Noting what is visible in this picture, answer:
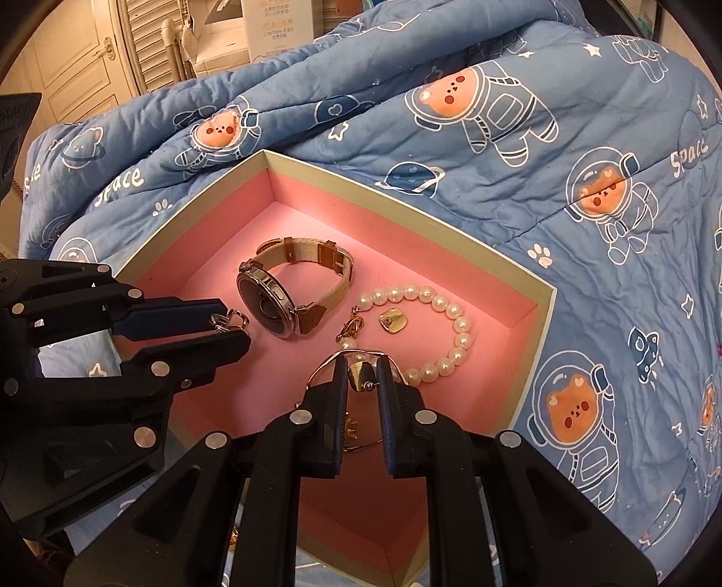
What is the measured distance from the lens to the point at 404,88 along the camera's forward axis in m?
0.192

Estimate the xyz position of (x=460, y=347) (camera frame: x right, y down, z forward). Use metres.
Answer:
(0.056, 0.031, 0.145)

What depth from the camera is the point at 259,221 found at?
194 millimetres

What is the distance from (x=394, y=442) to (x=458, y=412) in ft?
0.237

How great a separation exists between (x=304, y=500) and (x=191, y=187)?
26.0 centimetres

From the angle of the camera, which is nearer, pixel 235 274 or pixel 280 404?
pixel 280 404

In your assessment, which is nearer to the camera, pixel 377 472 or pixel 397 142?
pixel 377 472

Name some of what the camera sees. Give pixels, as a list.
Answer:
- box (406, 203)
- bangle (362, 351)
- louvred door (145, 45)

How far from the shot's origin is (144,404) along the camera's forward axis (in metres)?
0.062

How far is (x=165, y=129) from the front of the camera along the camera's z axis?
0.603 feet

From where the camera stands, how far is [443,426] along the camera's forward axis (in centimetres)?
7.3

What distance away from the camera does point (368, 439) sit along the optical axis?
123 mm

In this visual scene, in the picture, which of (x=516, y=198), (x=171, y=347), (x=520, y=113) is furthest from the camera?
(x=516, y=198)

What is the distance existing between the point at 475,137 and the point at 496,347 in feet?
0.483

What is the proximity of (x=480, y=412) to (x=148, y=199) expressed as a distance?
0.301m

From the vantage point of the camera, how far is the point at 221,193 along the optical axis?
156mm

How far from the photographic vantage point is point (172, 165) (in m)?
0.187

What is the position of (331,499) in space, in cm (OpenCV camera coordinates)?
(-1.4, 10.1, 10.7)
